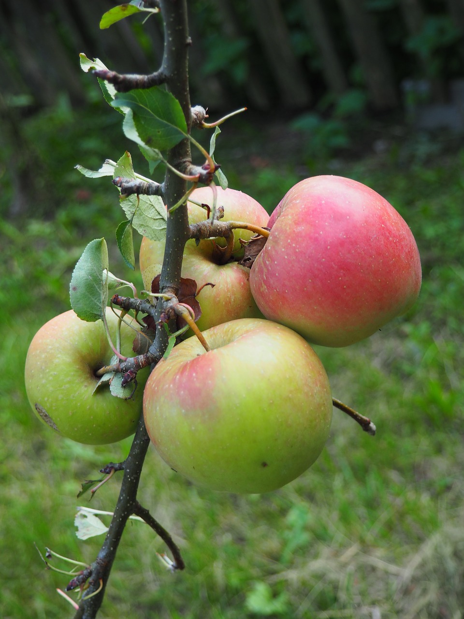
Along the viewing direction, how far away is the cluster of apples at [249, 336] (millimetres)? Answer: The cluster of apples at [249, 336] sits about 357 mm away.
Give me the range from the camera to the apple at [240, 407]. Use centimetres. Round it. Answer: It's roughly 34 cm from the lens.
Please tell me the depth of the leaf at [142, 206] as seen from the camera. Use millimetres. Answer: Approximately 379 mm.
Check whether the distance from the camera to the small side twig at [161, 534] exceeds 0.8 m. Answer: Nope
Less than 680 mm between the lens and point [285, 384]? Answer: Yep
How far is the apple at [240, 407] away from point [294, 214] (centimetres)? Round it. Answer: Close to 9 cm.
